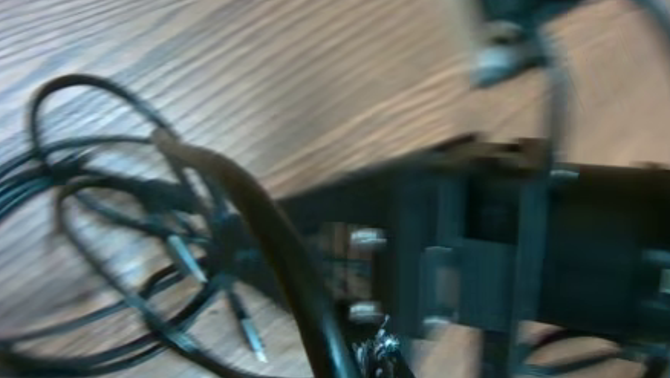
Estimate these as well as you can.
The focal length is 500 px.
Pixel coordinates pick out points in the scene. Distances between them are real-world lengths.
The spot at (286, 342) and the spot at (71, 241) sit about 14.2 cm from each other.
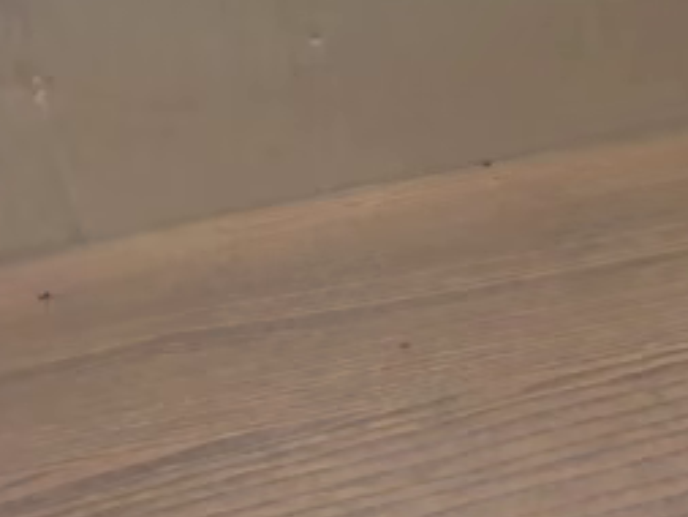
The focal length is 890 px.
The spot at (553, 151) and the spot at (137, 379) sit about 33.2 cm from each other.
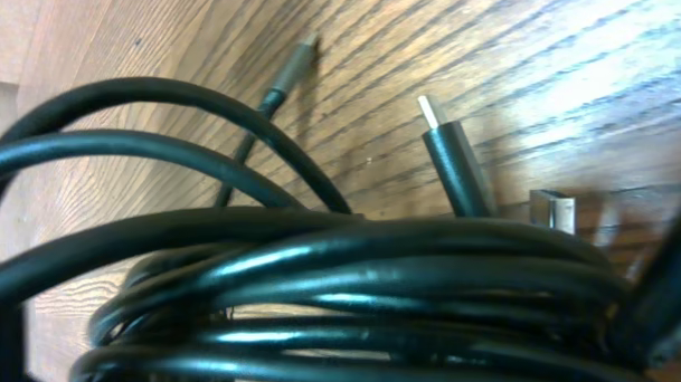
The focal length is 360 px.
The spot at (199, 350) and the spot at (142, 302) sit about 1.5 cm from each other.
